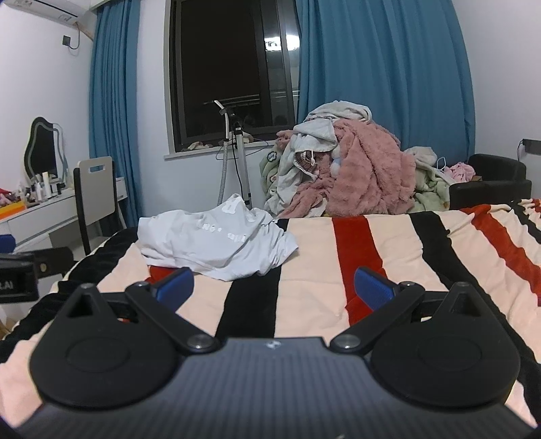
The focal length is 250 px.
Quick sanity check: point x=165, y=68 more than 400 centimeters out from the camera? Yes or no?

No

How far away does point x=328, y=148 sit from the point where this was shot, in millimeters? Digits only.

1215

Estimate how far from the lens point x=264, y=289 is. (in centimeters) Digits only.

39.7

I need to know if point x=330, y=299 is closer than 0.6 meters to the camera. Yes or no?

Yes

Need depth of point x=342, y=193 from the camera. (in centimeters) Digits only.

109.9

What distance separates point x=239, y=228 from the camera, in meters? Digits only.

0.517

